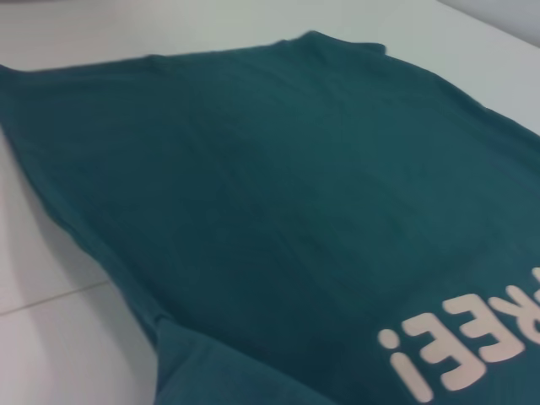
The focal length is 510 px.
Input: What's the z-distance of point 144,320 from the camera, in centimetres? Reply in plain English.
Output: From the lens, point 144,320 is about 33.0 cm away.
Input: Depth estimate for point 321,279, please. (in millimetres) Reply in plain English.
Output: Point 321,279 sits 376 mm from the camera.
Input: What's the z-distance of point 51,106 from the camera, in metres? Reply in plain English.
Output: In this image, the depth of point 51,106 is roughly 0.516 m.
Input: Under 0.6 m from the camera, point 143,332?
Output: yes
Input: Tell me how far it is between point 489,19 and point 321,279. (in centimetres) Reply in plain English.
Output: The real-world distance between point 489,19 and point 321,279 is approximately 75.9 cm.
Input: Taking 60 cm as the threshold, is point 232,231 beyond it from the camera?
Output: no
